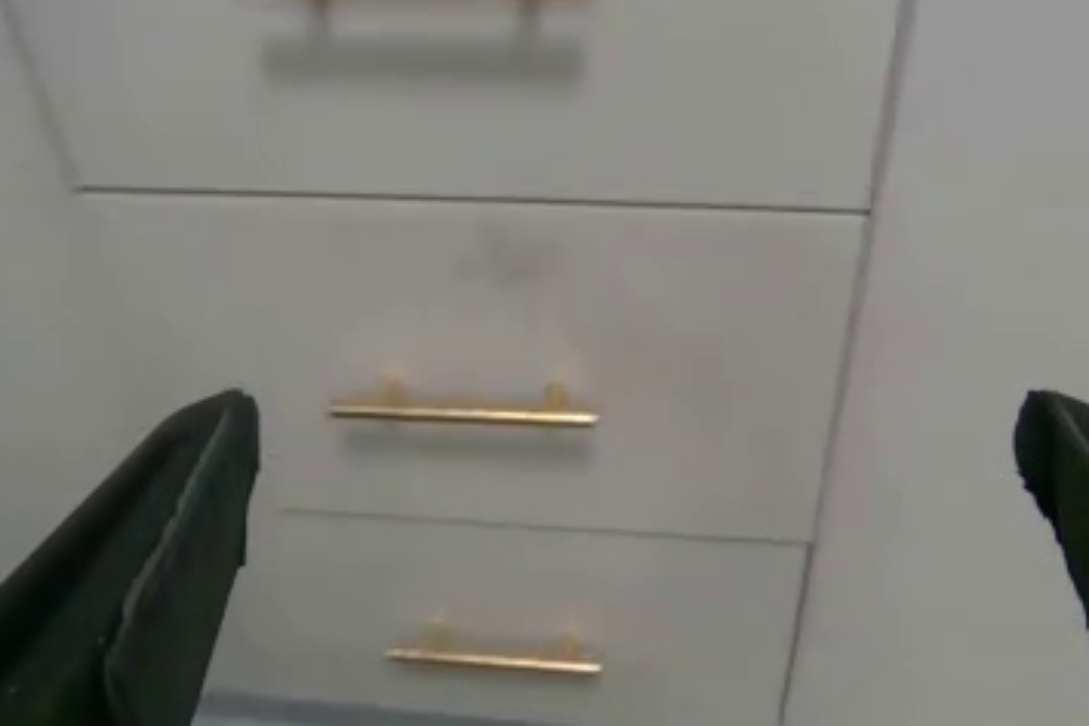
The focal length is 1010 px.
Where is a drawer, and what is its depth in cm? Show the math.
Pixel: (681, 90)
Edges: (29, 49), (890, 49)
Span in pixels = 890 - 29 = 861 px
Real span ~ 39.8 cm
Depth = focal length * real span / span in pixels = 1010 * 39.8 / 861 = 46.7 cm
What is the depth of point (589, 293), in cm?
53.5
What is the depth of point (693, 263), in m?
0.51
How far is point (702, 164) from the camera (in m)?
0.48
